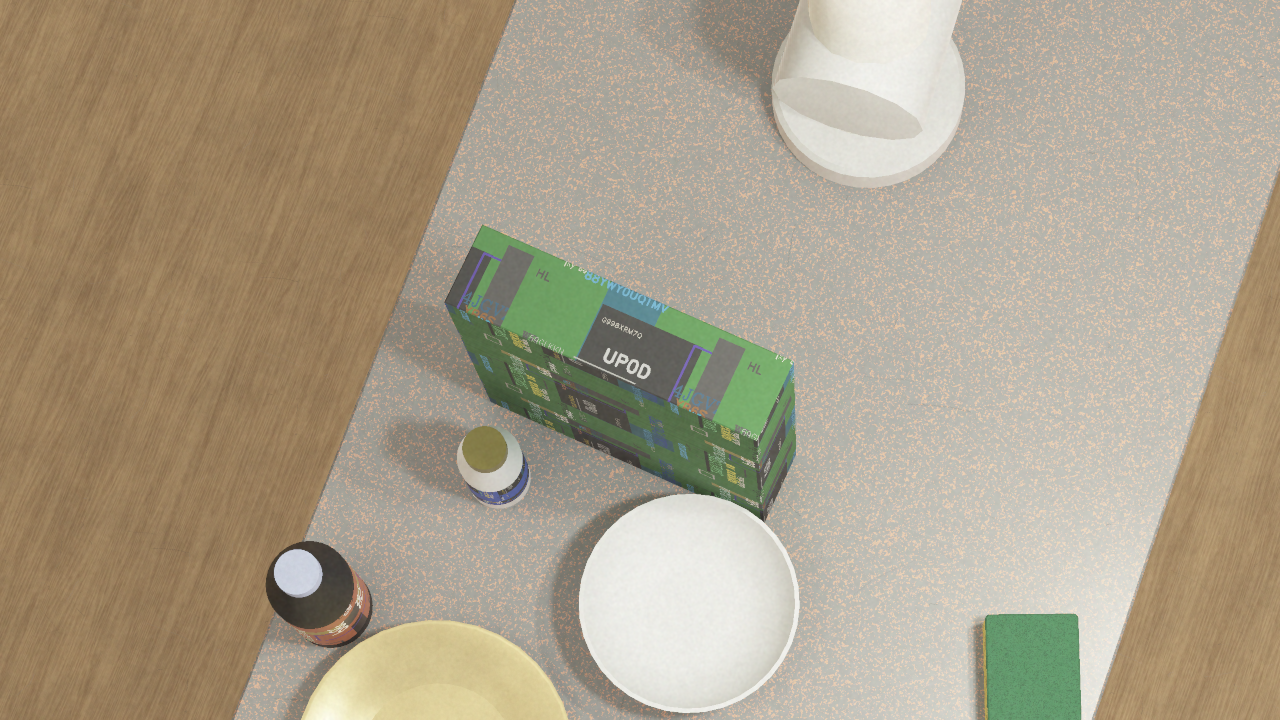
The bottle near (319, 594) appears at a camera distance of 7 ft.
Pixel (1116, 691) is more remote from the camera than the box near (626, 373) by 4 ft.
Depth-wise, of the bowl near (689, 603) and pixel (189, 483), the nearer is the bowl near (689, 603).
